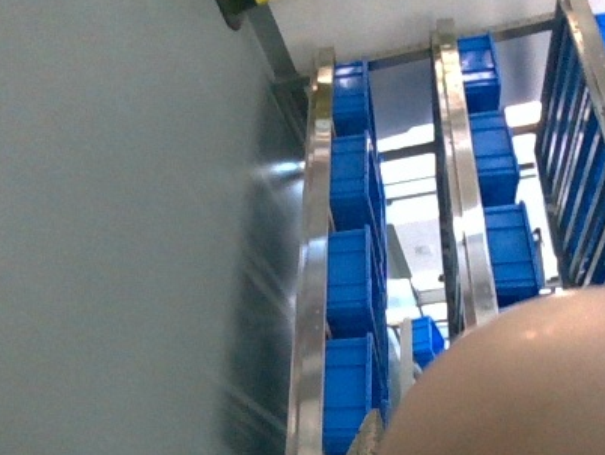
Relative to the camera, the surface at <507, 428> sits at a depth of 67 mm.
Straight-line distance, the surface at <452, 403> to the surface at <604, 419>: 18 mm.
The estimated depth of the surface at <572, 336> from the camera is 72 mm.
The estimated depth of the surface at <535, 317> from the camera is 78 mm.
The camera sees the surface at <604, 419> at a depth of 63 mm.
